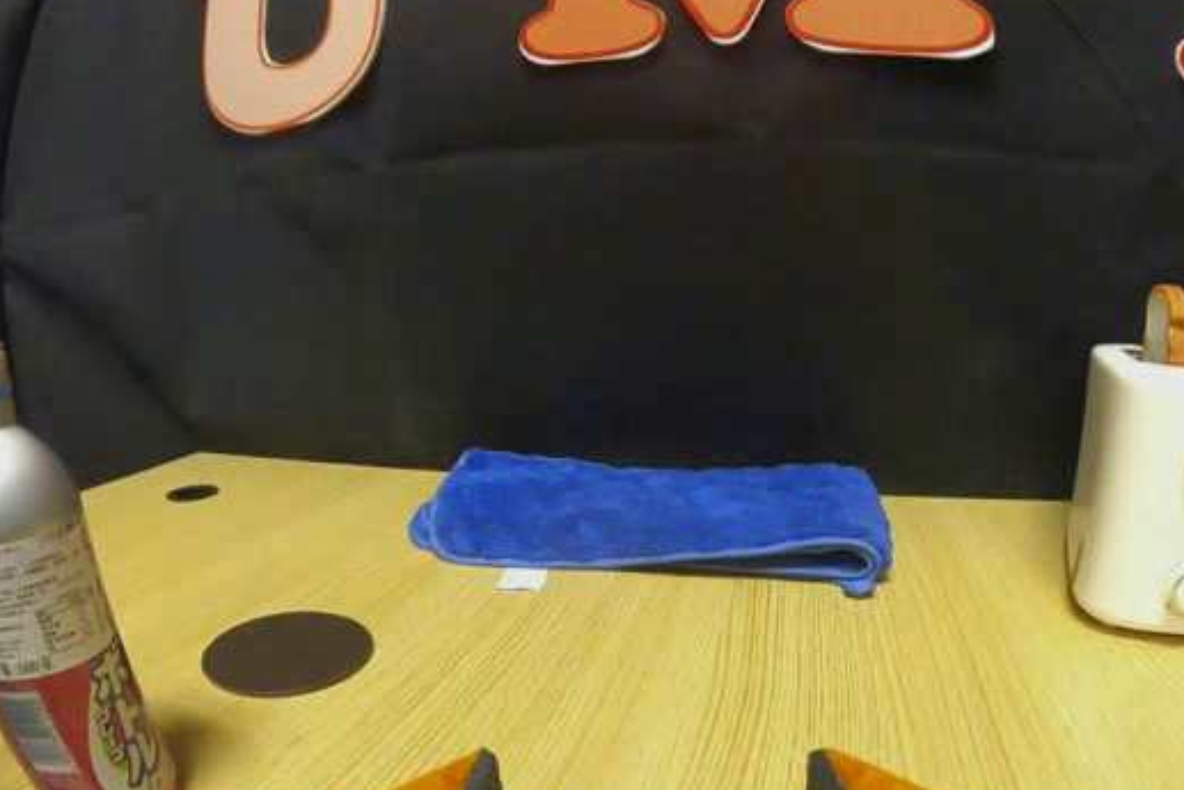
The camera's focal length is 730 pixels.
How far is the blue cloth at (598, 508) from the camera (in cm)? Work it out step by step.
True size ≈ 29.8 cm
Edges: (436, 495), (886, 533)
Apparent size = √((886 - 436)² + (533 - 495)²) = 452 px
Distance from the camera = focal length · true size / apparent size = 730 · 29.8 / 452 = 48.1 cm
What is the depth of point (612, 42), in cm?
45.2
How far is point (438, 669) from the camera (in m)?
0.331
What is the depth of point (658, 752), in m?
0.271
